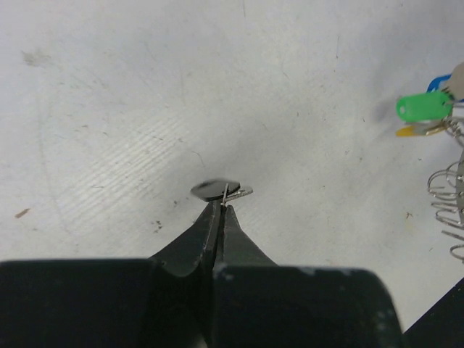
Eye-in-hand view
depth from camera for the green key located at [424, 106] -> 23.8 centimeters.
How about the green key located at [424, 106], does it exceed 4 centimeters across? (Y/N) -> N.
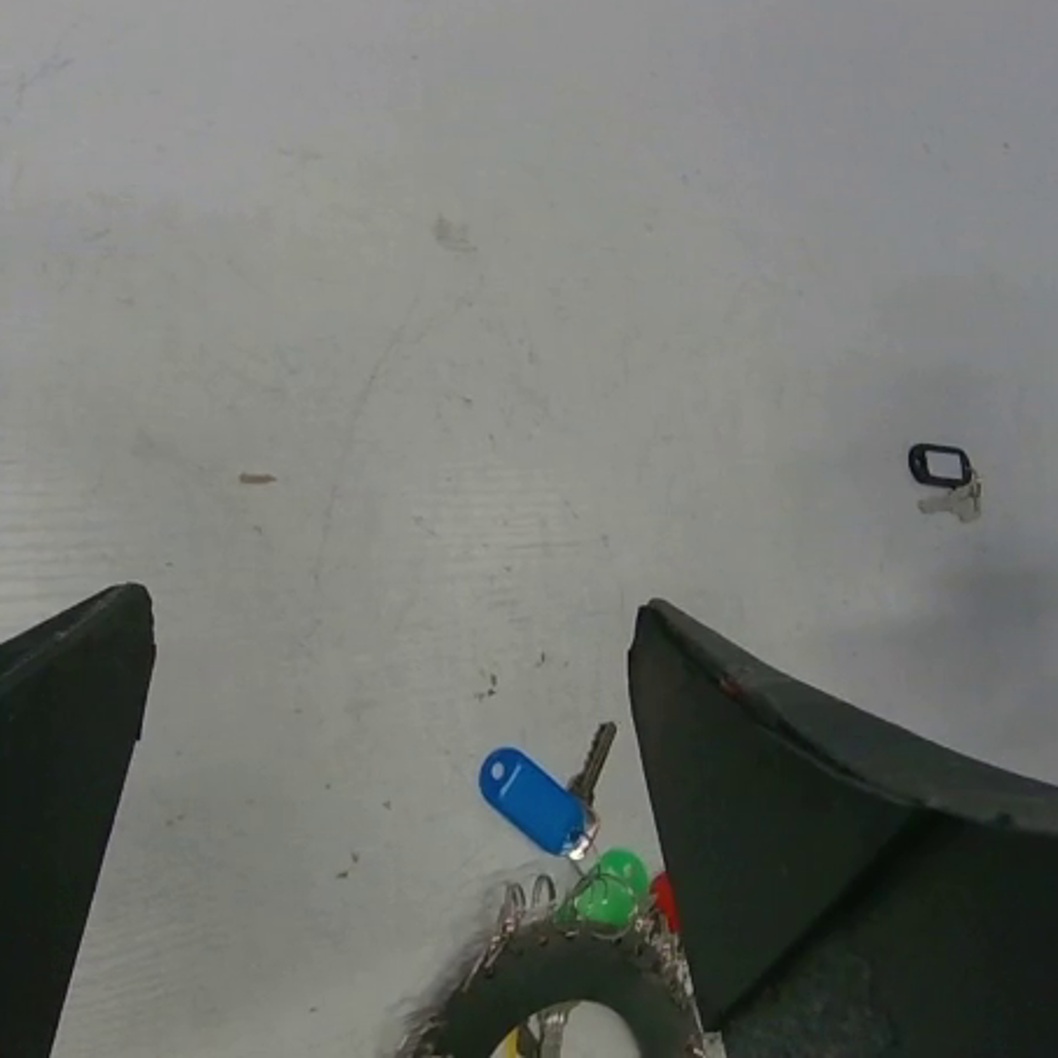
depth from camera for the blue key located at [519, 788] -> 32.9 centimeters.
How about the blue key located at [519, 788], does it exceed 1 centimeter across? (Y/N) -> Y.
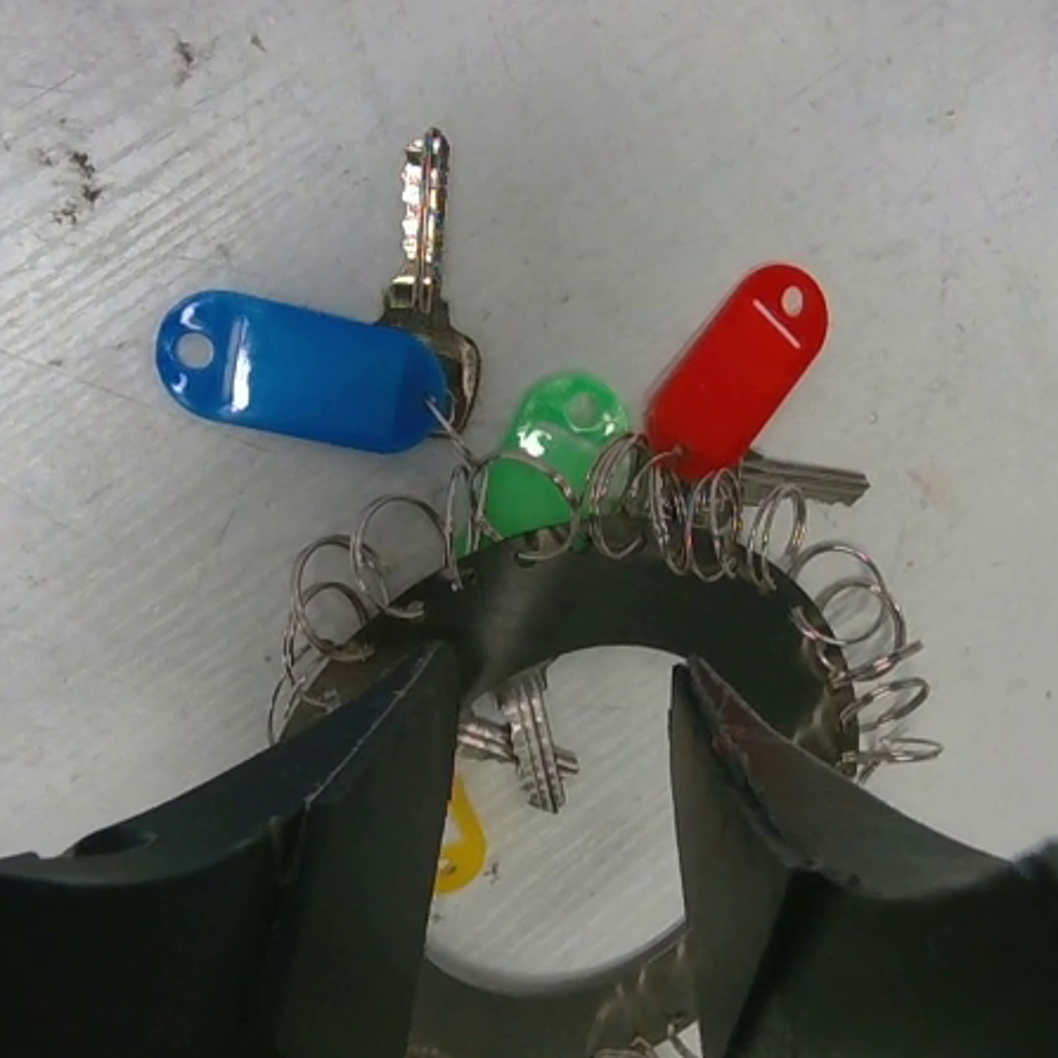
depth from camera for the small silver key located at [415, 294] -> 16.5 centimeters.
